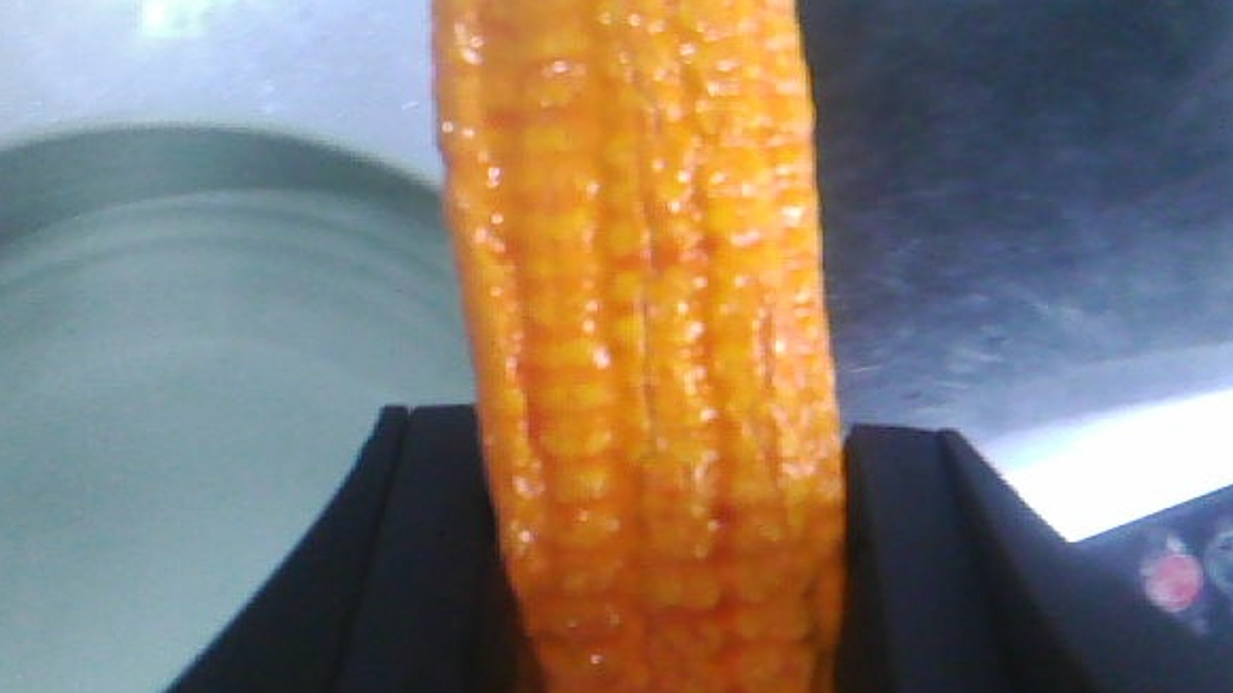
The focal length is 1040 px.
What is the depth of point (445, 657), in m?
0.078
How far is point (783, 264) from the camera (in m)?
0.096
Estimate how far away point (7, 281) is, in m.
0.198
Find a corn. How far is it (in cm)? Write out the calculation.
Pixel: (623, 92)
Edges: (466, 311), (822, 280)
Span in the image = sqrt((822 - 466)^2 + (311 - 280)^2) = 357 px
Real span ≈ 3.3 cm
Distance = focal length * real span / span in the image = 1040 * 3.3 / 357 = 9.6 cm
